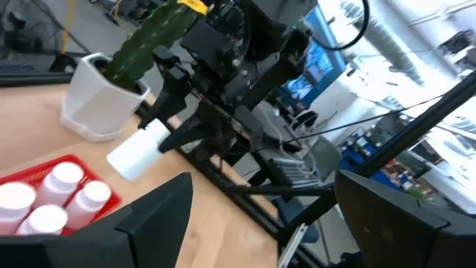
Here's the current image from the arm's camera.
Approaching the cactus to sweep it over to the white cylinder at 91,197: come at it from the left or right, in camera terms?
Right
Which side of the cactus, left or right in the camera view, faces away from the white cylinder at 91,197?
Right
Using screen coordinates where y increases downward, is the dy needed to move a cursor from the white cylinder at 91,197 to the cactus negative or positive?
Negative
